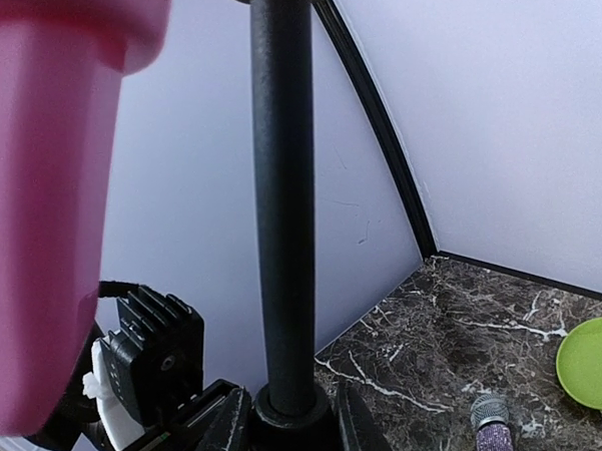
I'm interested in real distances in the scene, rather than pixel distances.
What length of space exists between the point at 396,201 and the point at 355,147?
15.8cm

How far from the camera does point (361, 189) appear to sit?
0.69 m

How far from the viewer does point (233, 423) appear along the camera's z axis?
0.07 meters

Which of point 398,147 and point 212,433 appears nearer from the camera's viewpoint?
point 212,433

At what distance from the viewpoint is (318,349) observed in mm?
689

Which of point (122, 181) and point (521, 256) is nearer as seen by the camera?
point (122, 181)

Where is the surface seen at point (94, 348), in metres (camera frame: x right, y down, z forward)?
(-0.079, 0.047, 0.109)

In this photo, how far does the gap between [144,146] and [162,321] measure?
18.33 inches

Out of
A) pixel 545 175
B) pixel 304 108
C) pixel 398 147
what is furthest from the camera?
pixel 398 147

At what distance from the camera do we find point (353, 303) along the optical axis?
2.346 feet

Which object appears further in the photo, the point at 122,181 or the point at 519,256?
the point at 519,256

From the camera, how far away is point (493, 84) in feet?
1.40

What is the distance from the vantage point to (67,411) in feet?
0.51

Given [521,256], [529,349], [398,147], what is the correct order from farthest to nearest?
[398,147], [521,256], [529,349]

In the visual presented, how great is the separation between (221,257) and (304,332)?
1.724 feet

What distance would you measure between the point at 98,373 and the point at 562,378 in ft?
1.58

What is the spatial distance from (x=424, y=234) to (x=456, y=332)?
291 mm

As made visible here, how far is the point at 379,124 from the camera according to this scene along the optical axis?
66.9 centimetres

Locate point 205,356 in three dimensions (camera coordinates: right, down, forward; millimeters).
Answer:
(-173, 239, 581)

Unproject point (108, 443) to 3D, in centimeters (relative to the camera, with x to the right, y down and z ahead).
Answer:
(-10.9, 12.5, 14.7)

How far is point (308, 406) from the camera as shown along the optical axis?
76mm

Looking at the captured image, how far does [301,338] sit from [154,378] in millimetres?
71

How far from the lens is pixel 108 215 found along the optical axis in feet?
1.58
